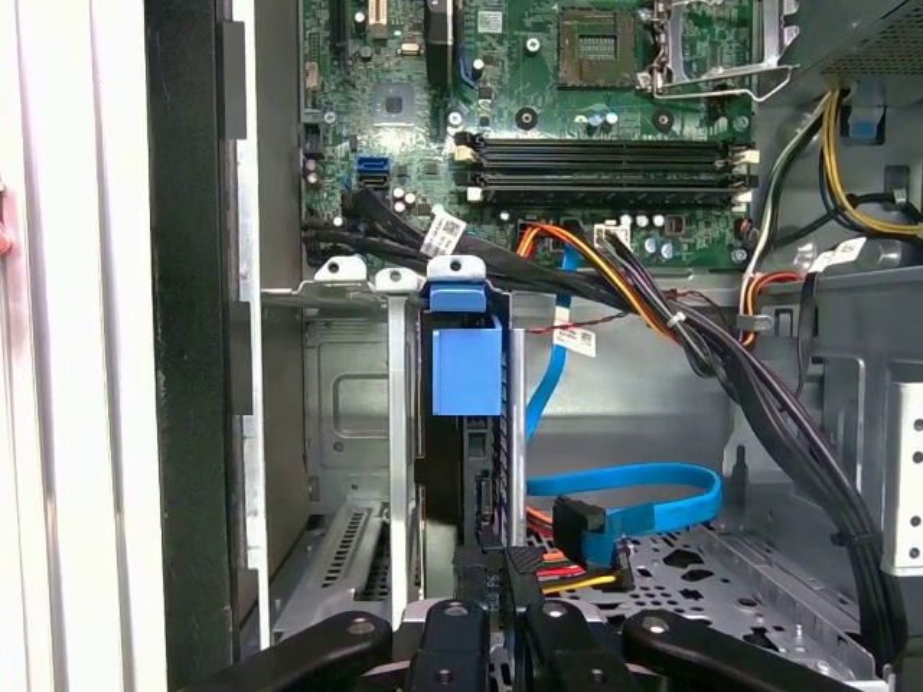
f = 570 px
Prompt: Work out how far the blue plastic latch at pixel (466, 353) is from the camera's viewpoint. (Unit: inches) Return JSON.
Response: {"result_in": 6.8}

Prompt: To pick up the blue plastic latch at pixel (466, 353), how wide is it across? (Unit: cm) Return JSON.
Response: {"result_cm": 2.1}

